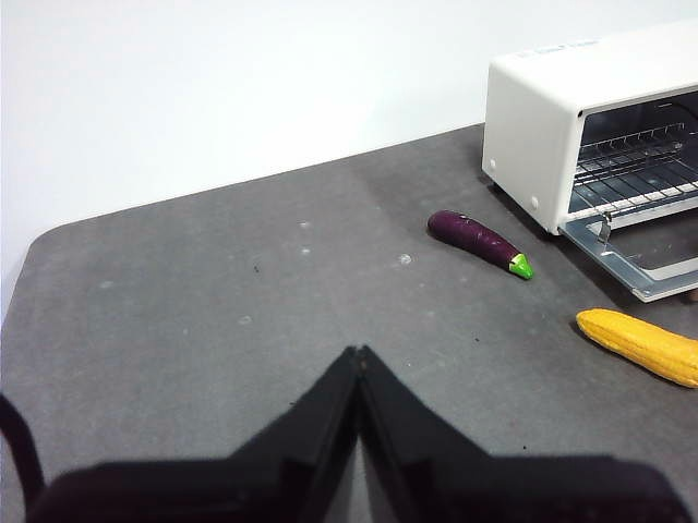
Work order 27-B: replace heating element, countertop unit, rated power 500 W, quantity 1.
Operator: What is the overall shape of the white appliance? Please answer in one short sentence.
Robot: The white appliance is box-shaped with slightly rounded edges.
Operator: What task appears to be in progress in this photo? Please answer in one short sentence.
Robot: A gripper appears to be set up to handle vegetable-shaped objects near an open toaster oven.
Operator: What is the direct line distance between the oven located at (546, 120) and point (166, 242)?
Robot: Approx. 571 mm.
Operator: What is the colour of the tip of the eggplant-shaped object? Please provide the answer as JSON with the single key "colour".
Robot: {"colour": "green"}
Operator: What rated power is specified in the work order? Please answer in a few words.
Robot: 500 W
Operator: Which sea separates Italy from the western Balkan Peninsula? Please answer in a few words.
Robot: The Adriatic Sea
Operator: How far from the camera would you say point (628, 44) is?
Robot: Approx. 667 mm.
